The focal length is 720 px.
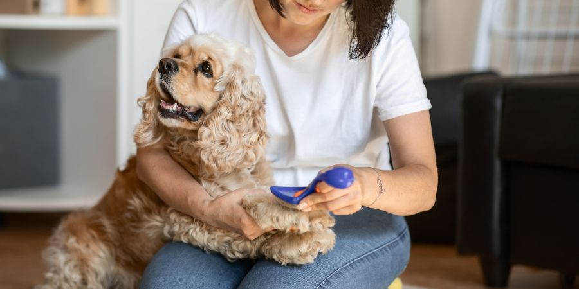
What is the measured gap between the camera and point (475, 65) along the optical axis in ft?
10.9

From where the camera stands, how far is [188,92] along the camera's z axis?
142 cm

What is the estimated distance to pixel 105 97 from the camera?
107 inches

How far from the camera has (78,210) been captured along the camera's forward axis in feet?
5.91

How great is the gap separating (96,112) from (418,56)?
1867mm

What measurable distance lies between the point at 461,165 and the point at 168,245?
3.51 feet

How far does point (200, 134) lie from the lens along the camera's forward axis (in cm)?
143

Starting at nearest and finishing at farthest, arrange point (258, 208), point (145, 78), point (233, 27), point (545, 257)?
point (258, 208) < point (233, 27) < point (545, 257) < point (145, 78)

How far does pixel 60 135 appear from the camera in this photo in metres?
2.97

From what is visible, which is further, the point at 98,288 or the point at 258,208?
the point at 98,288

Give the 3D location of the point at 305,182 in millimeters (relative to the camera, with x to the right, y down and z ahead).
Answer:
(34, 83, 1570)

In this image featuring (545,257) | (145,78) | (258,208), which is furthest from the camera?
(145,78)

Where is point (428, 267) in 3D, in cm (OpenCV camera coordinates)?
(48, 43, 249)

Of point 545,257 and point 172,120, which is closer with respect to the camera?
point 172,120

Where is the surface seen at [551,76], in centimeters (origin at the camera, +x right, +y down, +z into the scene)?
(84, -22, 231)

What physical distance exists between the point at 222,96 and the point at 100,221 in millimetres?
462

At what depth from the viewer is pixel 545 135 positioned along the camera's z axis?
2021mm

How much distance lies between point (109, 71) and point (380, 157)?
142 cm

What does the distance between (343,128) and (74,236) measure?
2.22 feet

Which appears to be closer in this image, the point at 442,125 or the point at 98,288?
the point at 98,288

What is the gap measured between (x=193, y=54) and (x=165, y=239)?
1.35 feet

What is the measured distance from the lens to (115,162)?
2717 millimetres

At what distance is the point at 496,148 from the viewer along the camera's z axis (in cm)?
214
